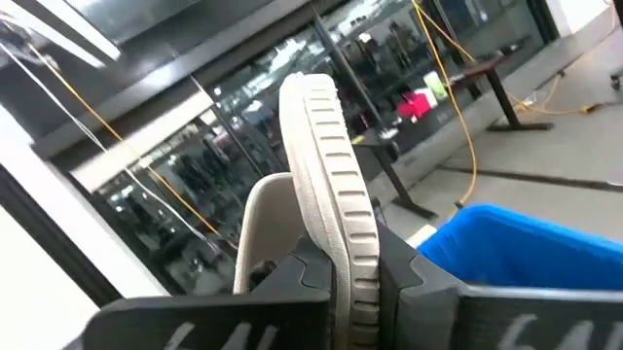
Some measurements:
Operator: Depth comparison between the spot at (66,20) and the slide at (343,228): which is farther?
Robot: spot at (66,20)
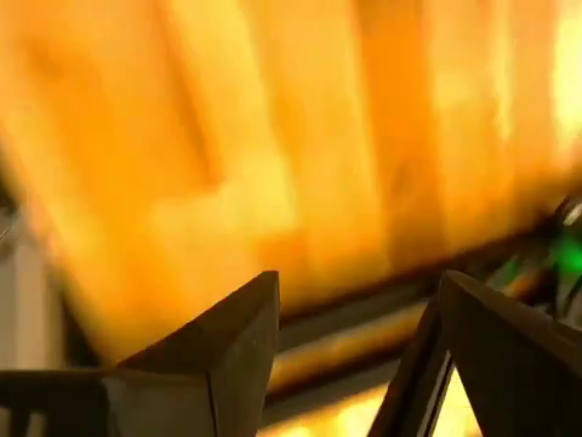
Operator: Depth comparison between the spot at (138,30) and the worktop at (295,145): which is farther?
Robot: worktop at (295,145)
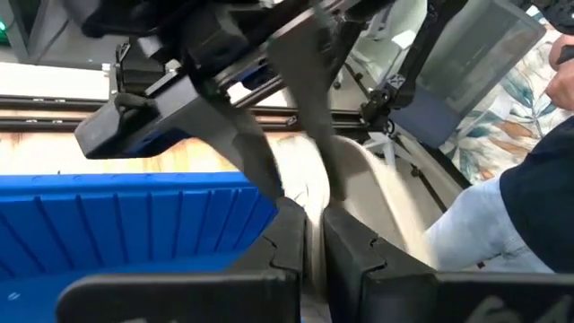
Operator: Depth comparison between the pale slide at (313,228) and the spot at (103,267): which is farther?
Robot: spot at (103,267)
